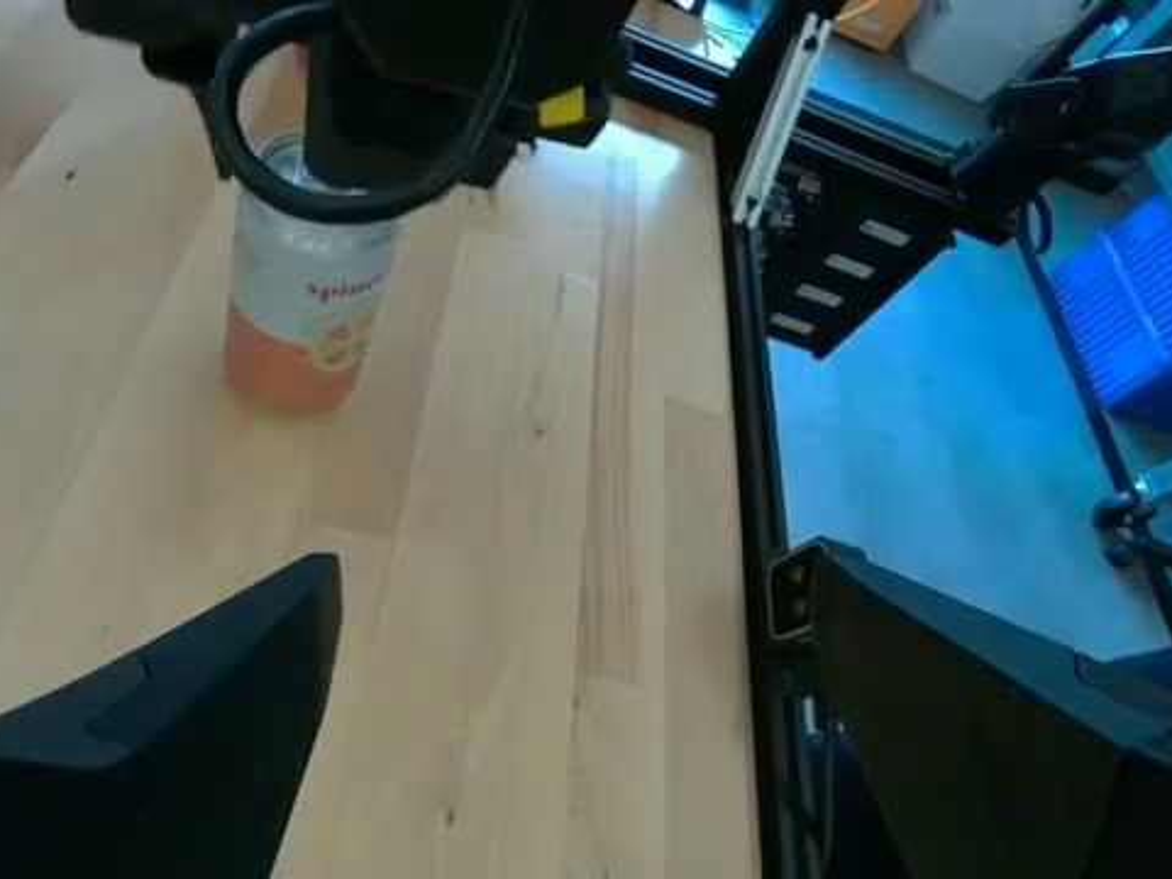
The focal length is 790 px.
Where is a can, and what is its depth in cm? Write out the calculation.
Location: (306, 294)
Endpoints: (230, 293), (373, 322)
Span in pixels = sqrt((373 - 230)**2 + (322 - 293)**2) = 146 px
Actual span ~ 6.2 cm
Depth = focal length * actual span / span in pixels = 790 * 6.2 / 146 = 33.5 cm
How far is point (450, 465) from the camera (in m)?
0.401
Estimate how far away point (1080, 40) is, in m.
2.850
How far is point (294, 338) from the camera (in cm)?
34.0
